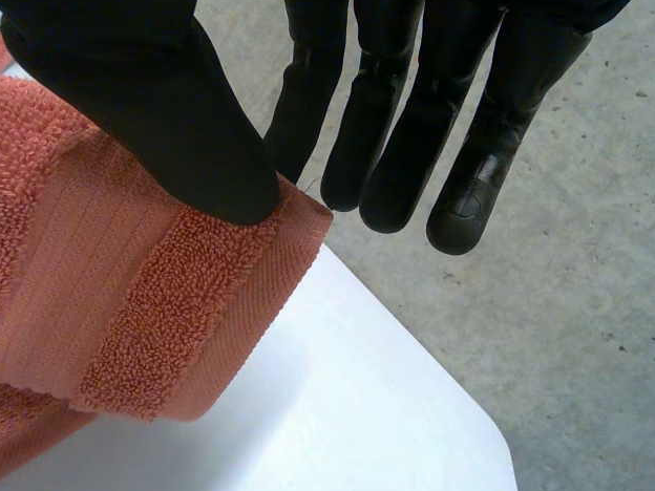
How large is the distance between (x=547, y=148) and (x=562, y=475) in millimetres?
491

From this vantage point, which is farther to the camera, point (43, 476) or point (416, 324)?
point (416, 324)

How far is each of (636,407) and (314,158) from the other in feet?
1.937

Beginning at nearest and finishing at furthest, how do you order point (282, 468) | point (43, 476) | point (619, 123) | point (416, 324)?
point (43, 476) → point (282, 468) → point (619, 123) → point (416, 324)

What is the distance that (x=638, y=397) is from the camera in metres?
0.577

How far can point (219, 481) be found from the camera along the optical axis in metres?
0.235

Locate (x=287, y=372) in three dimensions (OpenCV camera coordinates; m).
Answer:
(-0.034, 0.108, 0.352)

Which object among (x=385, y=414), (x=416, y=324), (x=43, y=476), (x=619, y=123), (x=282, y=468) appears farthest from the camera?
(x=416, y=324)

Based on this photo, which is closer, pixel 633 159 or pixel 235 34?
pixel 633 159

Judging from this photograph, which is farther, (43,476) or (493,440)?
(493,440)

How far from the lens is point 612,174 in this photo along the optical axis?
0.542m

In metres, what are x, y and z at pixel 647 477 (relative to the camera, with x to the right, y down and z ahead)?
(0.457, 0.332, 0.592)

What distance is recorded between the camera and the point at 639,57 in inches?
20.21

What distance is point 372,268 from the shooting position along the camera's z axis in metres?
0.660

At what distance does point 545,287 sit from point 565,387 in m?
0.153

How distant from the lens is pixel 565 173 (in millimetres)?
559

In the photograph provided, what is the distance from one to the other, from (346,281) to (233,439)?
1.226 feet

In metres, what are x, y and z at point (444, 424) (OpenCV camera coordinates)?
(0.143, 0.218, 0.504)

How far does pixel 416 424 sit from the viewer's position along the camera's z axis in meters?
0.452

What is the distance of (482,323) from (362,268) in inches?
7.84

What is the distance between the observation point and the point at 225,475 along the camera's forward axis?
0.240 m

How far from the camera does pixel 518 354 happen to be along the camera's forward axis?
61.6 centimetres

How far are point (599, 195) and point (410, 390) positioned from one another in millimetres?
363
